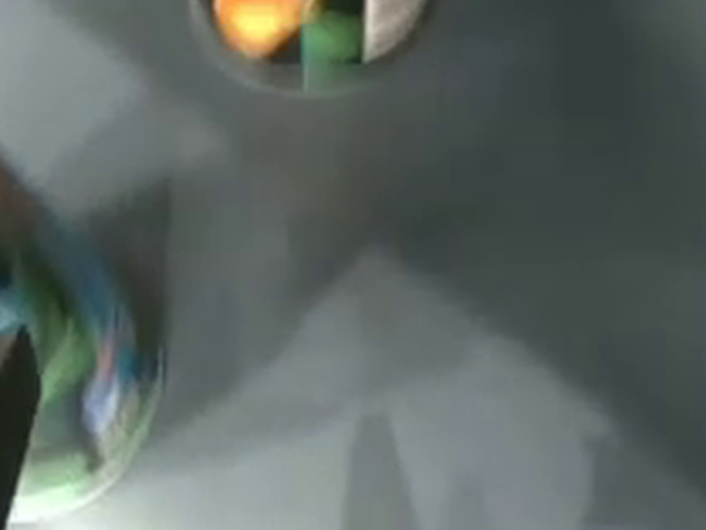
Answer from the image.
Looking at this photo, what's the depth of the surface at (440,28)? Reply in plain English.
Approximately 33.5 centimeters.

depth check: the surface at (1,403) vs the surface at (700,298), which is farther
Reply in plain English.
The surface at (700,298), by depth.

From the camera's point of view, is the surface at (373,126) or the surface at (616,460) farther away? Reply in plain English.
The surface at (373,126), I'd say.

